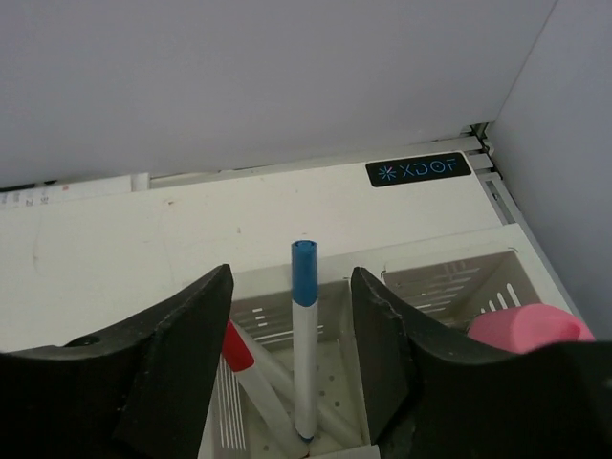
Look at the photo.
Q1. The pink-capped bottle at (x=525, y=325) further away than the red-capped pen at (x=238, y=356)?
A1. no

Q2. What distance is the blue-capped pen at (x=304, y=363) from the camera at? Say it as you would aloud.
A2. nineteen centimetres

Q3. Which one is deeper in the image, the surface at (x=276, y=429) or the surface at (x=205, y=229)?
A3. the surface at (x=205, y=229)

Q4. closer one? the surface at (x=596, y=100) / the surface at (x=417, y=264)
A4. the surface at (x=417, y=264)

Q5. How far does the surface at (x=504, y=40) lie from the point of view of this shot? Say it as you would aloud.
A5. thirty-six centimetres

